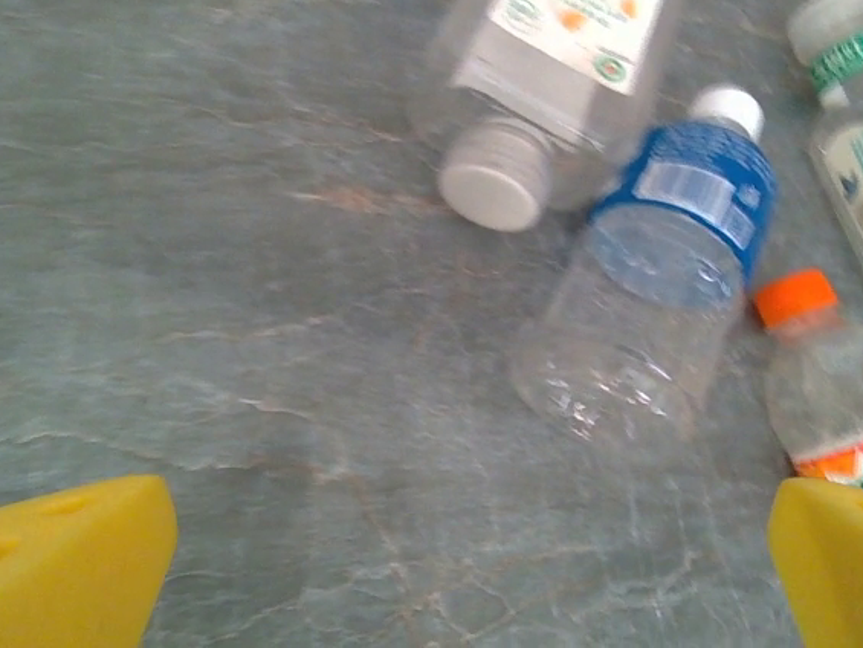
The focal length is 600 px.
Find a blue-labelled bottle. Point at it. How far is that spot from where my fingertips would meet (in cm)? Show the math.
Where the fingertips would meet: pixel (470, 505), depth: about 9.4 cm
Blue-labelled bottle: pixel (620, 353), depth: about 18.4 cm
Forward = object depth - fingertip depth = 18.4 - 9.4 = 9.0 cm
Right of the fingertips: about 4.7 cm
Down from the fingertips: about -1.3 cm
Distance = sqrt(forward^2 + right^2 + down^2) = sqrt(9.0^2 + 4.7^2 + (-1.3)^2) = 10.2 cm
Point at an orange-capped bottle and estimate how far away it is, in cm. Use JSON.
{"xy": [853, 399], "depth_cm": 22.8}
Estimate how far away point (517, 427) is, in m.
0.23
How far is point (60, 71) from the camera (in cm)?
21.5
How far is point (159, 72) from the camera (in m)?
0.23
